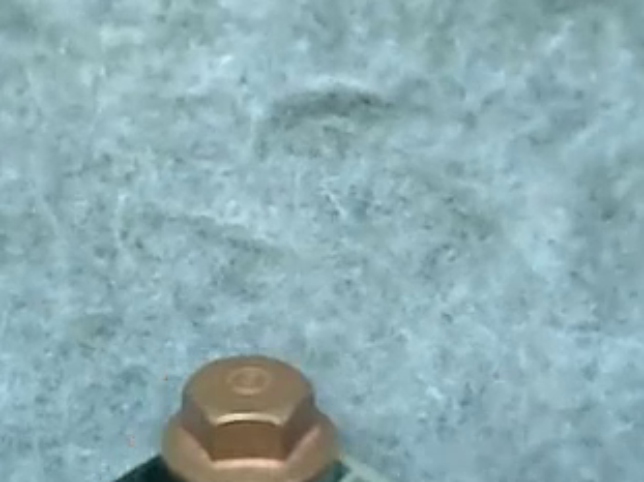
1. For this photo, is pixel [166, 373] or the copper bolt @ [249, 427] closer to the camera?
the copper bolt @ [249, 427]
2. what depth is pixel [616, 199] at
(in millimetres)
120 millimetres
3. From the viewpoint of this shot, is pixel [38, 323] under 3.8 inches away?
no
